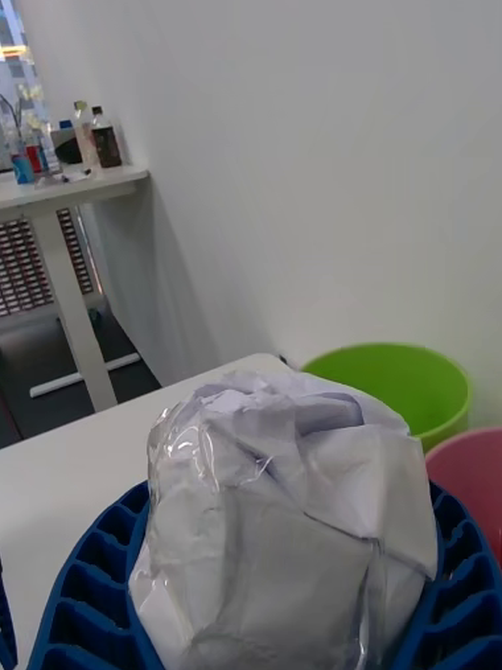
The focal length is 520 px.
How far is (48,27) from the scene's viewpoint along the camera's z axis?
2086 mm

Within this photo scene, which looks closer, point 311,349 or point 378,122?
point 378,122

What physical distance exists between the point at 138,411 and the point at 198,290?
1.805 feet

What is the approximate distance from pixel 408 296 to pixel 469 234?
5.01 inches

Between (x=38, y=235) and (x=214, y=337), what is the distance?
1.937 ft

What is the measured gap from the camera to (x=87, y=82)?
1.796 metres

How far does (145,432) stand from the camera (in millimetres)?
852

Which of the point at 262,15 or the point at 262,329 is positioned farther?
the point at 262,329

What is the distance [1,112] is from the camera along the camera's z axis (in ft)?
9.695

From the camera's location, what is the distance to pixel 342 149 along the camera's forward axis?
62.9 centimetres

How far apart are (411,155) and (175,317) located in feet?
4.297

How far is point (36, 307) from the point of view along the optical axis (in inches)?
142.53

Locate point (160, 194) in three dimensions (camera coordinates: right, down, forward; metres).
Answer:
(-0.249, -0.388, 1.443)

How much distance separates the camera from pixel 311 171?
70.7 cm

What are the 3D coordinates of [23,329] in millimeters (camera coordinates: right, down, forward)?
(-1580, -38, 3658)

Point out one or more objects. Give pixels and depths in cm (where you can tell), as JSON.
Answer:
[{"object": "green bin", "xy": [402, 382], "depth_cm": 53.4}, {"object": "trash", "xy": [284, 538]}]

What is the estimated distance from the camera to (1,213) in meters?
1.410

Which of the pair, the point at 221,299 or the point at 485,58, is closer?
the point at 485,58
